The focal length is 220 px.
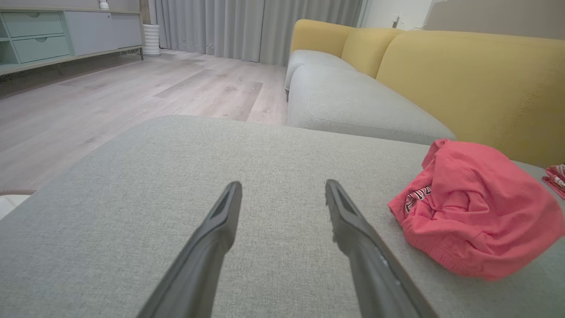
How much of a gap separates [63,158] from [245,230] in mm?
1087

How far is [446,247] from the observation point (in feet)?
0.679

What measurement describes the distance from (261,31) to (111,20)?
6.737 feet

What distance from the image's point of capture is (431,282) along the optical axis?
208 mm

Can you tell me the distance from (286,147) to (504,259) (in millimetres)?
304

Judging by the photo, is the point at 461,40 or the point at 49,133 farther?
the point at 49,133

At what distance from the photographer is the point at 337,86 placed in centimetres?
97.6

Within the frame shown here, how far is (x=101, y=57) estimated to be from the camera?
237.2 cm

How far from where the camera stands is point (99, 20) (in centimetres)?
180.7

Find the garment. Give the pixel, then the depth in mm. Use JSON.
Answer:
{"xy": [477, 207], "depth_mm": 204}

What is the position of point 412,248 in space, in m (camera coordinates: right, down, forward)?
(0.144, 0.088, 0.235)

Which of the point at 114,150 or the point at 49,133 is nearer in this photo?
the point at 114,150

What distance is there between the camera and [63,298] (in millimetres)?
162

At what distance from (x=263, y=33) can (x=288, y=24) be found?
0.416m

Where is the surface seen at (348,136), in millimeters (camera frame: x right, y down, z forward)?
(148, -72, 481)

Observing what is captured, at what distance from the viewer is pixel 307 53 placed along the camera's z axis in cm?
223.3

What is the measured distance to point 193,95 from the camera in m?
1.712

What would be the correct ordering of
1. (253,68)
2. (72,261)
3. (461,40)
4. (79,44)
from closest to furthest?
1. (72,261)
2. (461,40)
3. (79,44)
4. (253,68)
